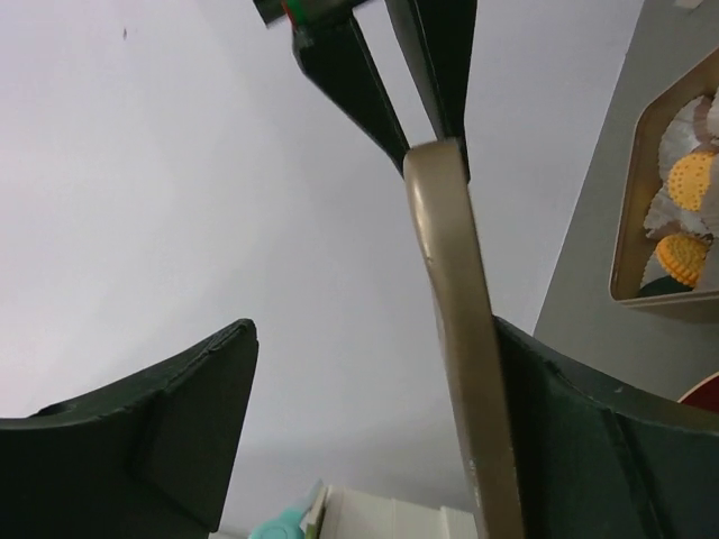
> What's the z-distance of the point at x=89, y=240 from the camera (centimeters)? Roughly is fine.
approximately 72cm
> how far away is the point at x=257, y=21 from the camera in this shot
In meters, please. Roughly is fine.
approximately 0.62m
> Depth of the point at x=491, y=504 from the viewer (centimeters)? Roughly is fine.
approximately 11cm
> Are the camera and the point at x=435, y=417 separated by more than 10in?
yes
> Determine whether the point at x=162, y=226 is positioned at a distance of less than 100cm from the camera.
yes
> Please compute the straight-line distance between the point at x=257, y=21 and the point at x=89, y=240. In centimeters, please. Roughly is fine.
approximately 44cm
